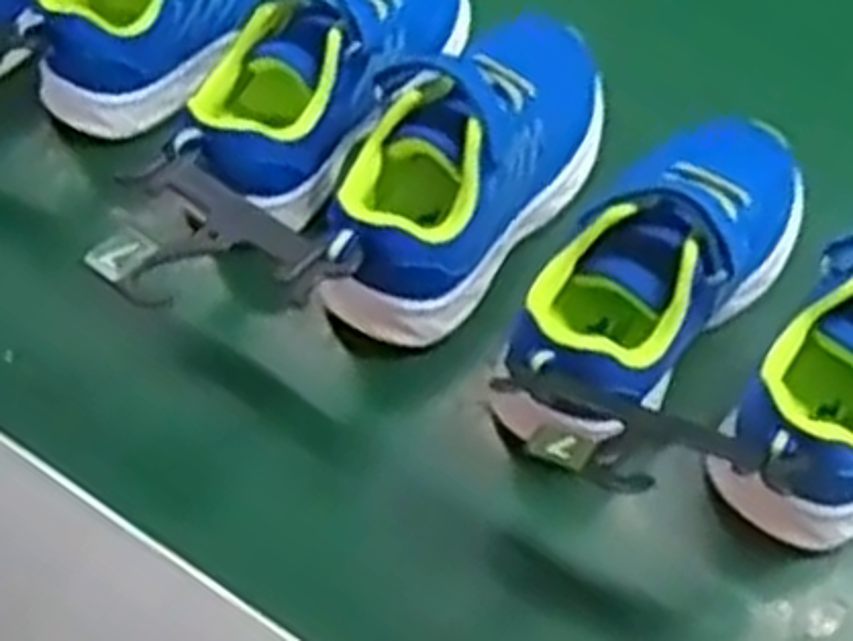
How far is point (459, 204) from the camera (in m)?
0.569
